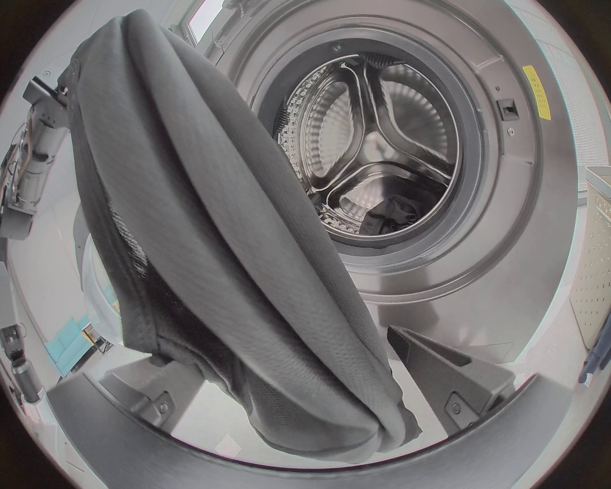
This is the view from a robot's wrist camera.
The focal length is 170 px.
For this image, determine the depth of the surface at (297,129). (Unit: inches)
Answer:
I'd estimate 17.8 in.
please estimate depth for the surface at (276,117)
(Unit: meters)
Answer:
Around 0.231 m.
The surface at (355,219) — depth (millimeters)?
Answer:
Approximately 520 mm.
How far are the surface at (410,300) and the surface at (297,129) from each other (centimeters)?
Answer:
53.9 cm
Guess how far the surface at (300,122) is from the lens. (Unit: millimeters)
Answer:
It's about 446 mm away.
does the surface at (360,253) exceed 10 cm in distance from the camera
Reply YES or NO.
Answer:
YES
